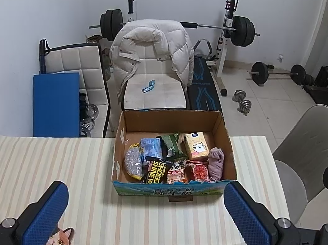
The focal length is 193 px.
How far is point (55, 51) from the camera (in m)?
1.004
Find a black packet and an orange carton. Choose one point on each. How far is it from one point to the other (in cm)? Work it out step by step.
Black packet: pixel (155, 172), depth ≈ 54.2 cm
Orange carton: pixel (195, 145), depth ≈ 59.0 cm
Gap in the image plane ≈ 14.7 cm
Depth gap = 59.0 - 54.2 = 4.8 cm
Total distance = √(gap in the image plane² + depth gap²) = √(14.7² + 4.8²) = 15.5 cm
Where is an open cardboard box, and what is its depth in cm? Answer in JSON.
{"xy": [173, 189], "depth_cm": 48.4}
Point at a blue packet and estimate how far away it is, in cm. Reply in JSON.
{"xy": [151, 146], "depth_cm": 60.0}
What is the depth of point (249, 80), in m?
2.057
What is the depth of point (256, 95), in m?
1.879
